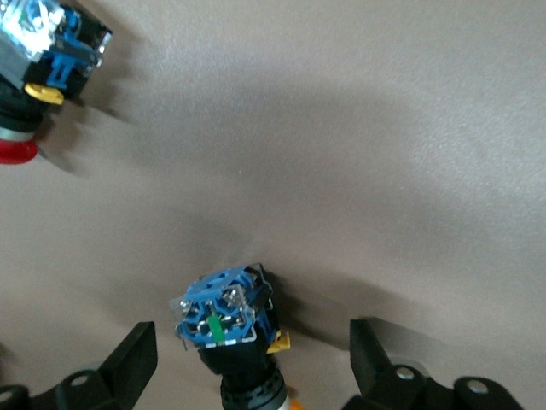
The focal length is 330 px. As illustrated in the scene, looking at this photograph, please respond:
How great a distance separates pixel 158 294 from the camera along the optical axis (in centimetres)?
17.2

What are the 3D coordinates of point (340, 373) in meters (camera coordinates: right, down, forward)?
(0.031, 0.080, 0.157)

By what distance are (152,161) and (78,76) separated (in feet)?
0.164

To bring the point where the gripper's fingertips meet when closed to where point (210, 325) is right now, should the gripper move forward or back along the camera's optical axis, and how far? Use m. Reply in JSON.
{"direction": "back", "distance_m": 0.031}

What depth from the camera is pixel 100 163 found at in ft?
0.540

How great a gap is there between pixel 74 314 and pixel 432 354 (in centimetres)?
19.1

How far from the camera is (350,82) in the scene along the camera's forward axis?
12.9 centimetres

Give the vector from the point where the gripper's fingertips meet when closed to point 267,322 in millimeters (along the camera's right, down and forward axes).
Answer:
(8, -9, -21)

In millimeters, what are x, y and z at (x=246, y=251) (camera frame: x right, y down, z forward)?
(-14, 21, 156)

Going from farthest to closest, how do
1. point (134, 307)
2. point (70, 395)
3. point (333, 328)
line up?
point (134, 307)
point (333, 328)
point (70, 395)

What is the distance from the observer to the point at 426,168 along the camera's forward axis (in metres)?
0.130

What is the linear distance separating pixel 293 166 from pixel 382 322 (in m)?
0.080

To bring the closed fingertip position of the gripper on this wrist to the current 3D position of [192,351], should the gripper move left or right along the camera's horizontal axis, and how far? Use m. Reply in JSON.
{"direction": "left", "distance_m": 0.033}

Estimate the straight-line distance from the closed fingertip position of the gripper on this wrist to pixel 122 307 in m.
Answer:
0.075

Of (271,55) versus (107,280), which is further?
(107,280)

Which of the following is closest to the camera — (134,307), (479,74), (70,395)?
(70,395)

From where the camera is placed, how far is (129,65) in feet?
0.493

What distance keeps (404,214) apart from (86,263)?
16.5 cm

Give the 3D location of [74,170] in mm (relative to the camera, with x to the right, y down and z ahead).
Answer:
(-103, -19, 169)

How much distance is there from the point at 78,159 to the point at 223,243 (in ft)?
0.287

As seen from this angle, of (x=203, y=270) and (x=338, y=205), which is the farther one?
(x=203, y=270)

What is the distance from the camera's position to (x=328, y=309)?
0.498ft

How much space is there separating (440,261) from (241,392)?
0.326ft

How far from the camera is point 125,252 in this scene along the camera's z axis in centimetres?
17.2

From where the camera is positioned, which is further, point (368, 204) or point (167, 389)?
point (167, 389)

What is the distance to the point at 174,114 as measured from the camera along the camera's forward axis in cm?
15.0

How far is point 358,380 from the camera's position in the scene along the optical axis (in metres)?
0.132
